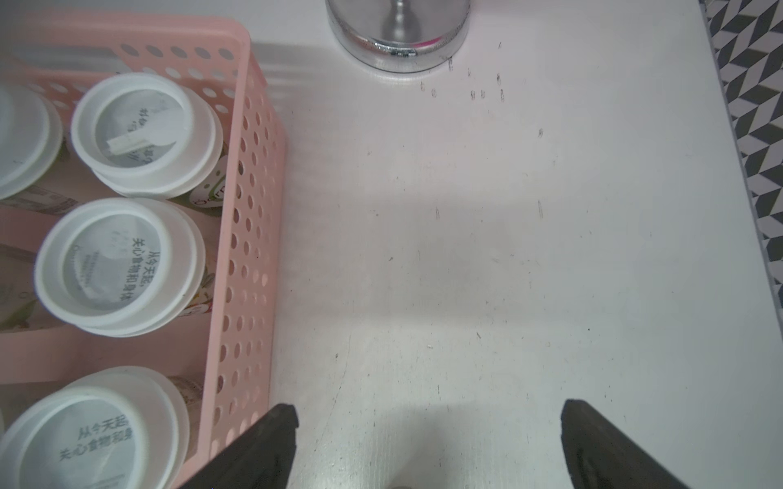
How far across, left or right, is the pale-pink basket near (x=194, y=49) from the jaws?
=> 14.6 centimetres left
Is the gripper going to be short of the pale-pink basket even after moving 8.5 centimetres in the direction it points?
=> yes
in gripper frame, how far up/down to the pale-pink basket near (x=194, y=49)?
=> 12.0 centimetres up
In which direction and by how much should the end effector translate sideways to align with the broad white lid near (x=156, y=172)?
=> 15.0 centimetres left
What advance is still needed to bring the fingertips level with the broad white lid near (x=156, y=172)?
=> 9.6 centimetres
